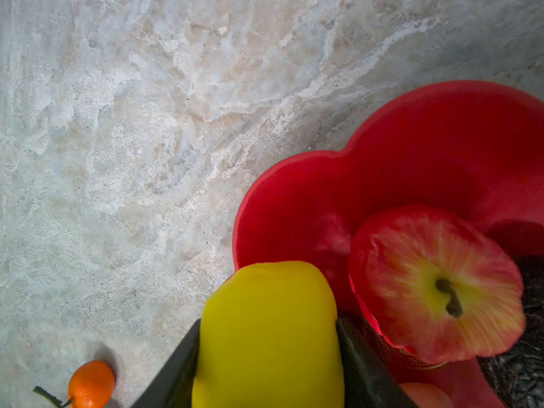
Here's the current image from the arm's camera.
Range to the red apple at 437,282?
A. 4 inches
B. 1 inch
C. 2 inches
D. 8 inches
A
How far does the spot at pixel 405,294 lie from the point of view of this shot?
A. 7 inches
B. 4 inches
C. 2 inches
B
For this photo, is the spot at pixel 493,266 or the spot at pixel 52,190 closer to the camera?
A. the spot at pixel 52,190
B. the spot at pixel 493,266
B
Depth-wise, which is further back, the spot at pixel 372,194 or the spot at pixel 237,72?
A. the spot at pixel 372,194
B. the spot at pixel 237,72
B
The spot at pixel 265,109 vs the spot at pixel 25,242, which is nearer the lens?
A. the spot at pixel 25,242
B. the spot at pixel 265,109
B
